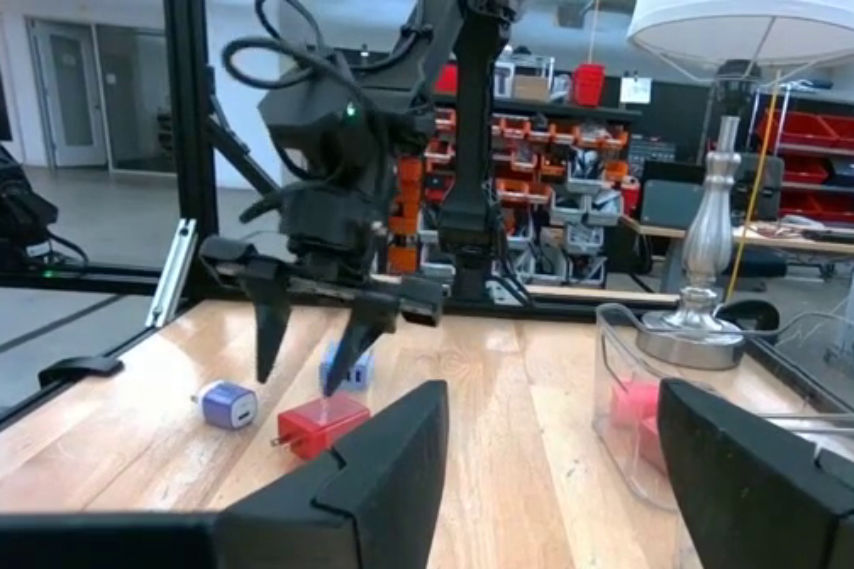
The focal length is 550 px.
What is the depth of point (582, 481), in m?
0.417
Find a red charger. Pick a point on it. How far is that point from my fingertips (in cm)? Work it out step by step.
Where the fingertips would meet: at (552, 400), depth: about 10.9 cm
Red charger: at (314, 424), depth: about 40.7 cm
Forward = object depth - fingertip depth = 40.7 - 10.9 = 29.8 cm
Right of the fingertips: about -14.9 cm
Down from the fingertips: about 6.9 cm
Straight-line distance = sqrt(forward^2 + right^2 + down^2) = sqrt(29.8^2 + (-14.9)^2 + 6.9^2) = 34.0 cm
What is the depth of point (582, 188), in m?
2.280
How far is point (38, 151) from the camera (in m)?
4.733
